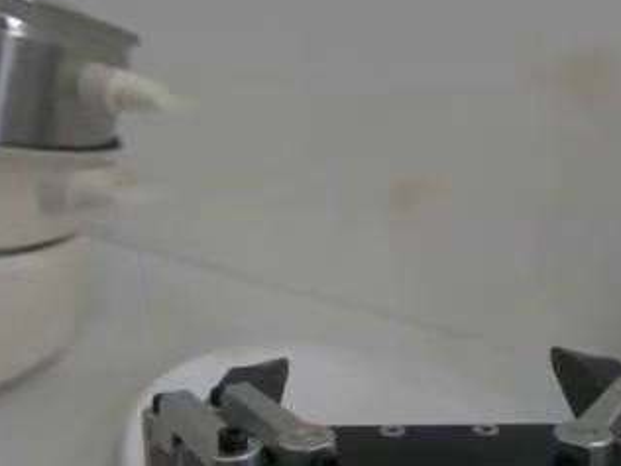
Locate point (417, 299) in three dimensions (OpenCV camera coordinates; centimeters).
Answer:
(12.5, 7.7, 74.3)

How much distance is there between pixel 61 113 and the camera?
0.374m

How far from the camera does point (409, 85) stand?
706 mm

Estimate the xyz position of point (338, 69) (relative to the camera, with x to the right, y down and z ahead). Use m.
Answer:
(0.033, -0.180, 0.714)

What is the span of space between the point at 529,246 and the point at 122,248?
0.455 metres

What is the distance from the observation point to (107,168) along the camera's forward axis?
0.409 meters

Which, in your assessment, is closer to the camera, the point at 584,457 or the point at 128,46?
the point at 584,457

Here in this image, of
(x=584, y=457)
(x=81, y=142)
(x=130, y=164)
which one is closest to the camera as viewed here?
(x=584, y=457)

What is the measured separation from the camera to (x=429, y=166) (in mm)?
718

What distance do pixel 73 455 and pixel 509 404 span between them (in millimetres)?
365

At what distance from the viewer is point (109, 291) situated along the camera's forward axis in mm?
611

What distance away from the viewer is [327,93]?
719 mm

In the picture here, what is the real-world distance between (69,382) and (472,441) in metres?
0.347

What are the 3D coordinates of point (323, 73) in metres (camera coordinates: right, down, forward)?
(0.016, -0.176, 0.717)

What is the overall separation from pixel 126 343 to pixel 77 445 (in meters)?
0.145

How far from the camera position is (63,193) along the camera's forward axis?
1.261ft

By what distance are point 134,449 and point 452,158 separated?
1.612ft

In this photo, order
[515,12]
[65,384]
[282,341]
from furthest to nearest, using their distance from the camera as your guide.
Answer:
[515,12]
[282,341]
[65,384]

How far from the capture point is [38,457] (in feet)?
1.178

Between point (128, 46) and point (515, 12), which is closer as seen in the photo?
point (128, 46)

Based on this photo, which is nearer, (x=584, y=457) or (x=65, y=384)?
(x=584, y=457)

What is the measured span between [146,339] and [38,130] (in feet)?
0.724

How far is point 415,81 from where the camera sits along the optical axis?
0.705m
